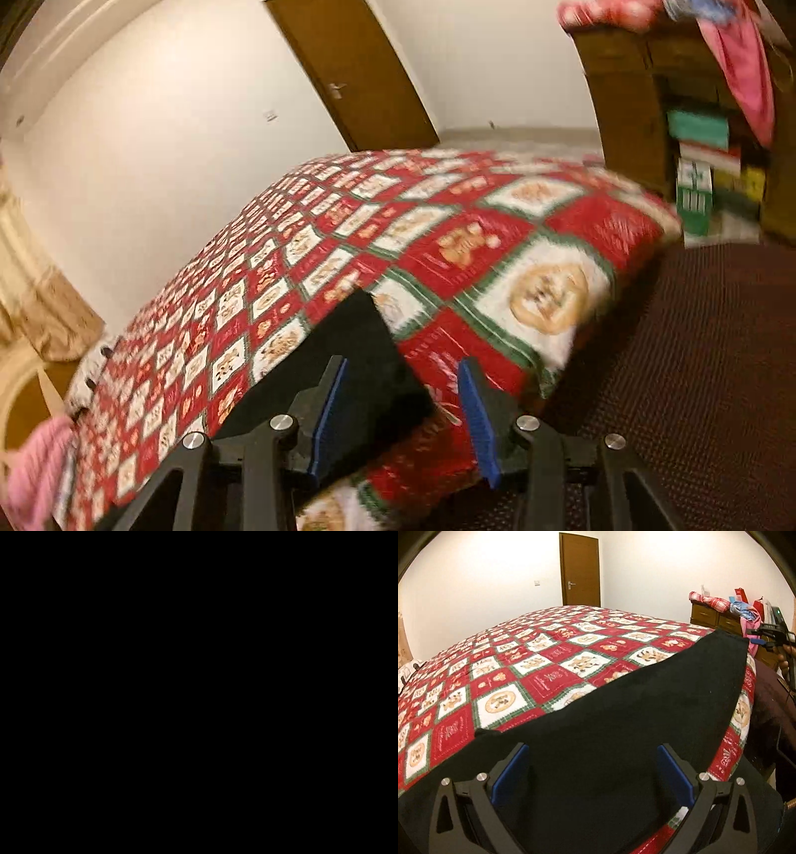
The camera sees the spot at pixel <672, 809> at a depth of 4 inches.
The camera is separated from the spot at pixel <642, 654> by 11 inches.
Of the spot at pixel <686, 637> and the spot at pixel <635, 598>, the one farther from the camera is the spot at pixel <635, 598>.
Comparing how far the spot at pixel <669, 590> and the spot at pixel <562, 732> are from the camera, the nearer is the spot at pixel <562, 732>.
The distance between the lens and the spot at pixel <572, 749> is 5 inches.
